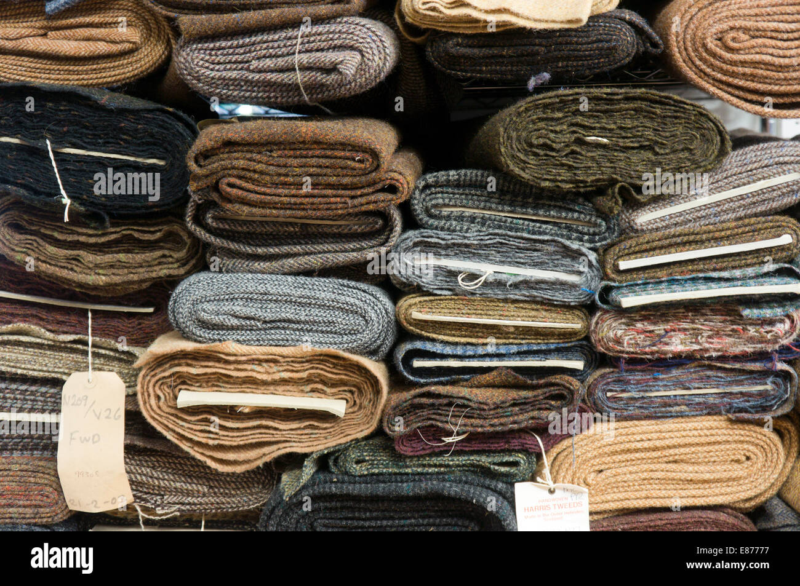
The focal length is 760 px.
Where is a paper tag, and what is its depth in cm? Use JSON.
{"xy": [93, 444], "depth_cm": 68.1}
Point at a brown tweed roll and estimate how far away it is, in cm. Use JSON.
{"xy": [256, 375], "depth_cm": 65.6}
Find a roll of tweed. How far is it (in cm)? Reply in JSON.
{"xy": [599, 140], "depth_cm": 64.6}
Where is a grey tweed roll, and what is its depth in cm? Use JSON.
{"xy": [285, 313], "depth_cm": 66.7}
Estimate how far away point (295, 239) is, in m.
0.685
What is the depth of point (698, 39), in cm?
65.0
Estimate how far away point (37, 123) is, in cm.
65.6
